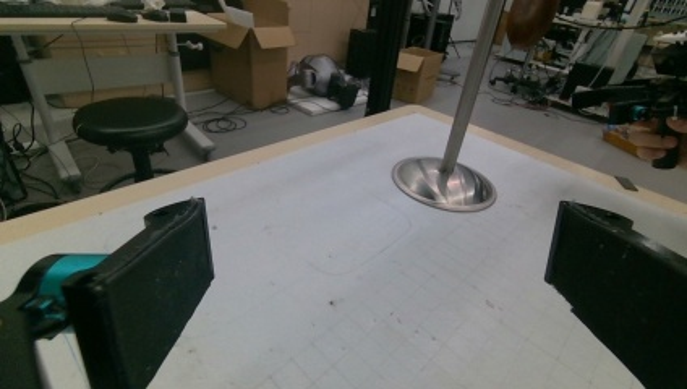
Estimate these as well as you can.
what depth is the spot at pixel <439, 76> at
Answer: 143.5 inches
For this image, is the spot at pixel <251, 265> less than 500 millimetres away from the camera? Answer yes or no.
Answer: yes
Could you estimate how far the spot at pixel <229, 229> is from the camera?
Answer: 14.8 inches
